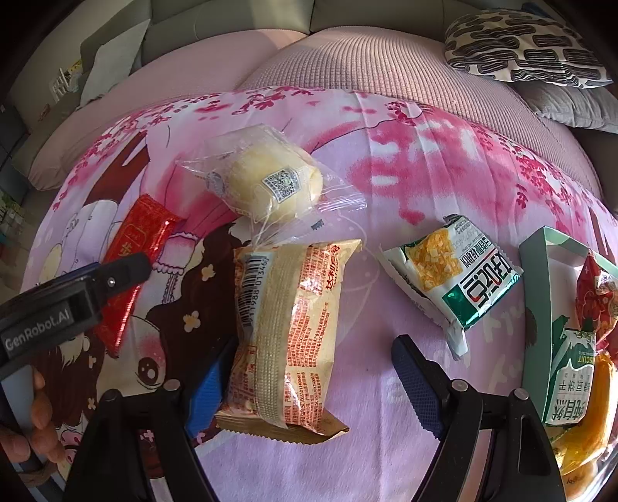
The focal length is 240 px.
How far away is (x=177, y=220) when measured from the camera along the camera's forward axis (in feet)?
0.48

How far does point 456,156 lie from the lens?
16.0 centimetres

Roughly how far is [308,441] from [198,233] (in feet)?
0.45

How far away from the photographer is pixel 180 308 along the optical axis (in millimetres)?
129

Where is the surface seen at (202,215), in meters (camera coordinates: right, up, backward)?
(-0.078, 0.040, -0.150)

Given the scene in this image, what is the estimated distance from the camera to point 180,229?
0.481ft

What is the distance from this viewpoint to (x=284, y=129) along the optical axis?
0.582 feet

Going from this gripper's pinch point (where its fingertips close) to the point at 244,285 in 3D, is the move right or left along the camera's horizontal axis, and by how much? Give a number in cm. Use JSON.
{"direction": "left", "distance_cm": 3.0}

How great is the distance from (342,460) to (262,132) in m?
0.18

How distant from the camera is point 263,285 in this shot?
0.09 metres

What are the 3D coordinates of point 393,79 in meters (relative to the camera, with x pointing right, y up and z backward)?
(0.105, 0.253, -0.221)

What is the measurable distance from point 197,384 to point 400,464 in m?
0.11

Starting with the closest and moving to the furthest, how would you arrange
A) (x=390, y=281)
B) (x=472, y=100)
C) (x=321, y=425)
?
(x=321, y=425), (x=390, y=281), (x=472, y=100)

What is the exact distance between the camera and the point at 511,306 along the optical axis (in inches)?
4.54

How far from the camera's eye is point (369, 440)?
0.320 feet

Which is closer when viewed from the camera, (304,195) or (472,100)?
(304,195)

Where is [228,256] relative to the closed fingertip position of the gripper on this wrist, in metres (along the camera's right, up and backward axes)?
(-0.053, 0.046, -0.009)

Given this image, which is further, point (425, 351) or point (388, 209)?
point (388, 209)

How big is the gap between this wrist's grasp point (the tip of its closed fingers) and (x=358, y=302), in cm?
3.1

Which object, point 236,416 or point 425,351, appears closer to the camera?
point 236,416

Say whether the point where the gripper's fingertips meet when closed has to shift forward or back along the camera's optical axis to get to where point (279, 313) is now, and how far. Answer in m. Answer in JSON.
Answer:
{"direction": "back", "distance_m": 0.042}

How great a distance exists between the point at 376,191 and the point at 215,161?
10.4cm

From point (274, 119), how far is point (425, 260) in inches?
7.08

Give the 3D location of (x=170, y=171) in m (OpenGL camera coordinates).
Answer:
(-0.122, 0.087, -0.163)

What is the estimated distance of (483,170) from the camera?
0.15 m

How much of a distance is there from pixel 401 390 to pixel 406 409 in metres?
0.01

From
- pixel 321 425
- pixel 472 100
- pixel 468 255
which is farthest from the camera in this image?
pixel 472 100
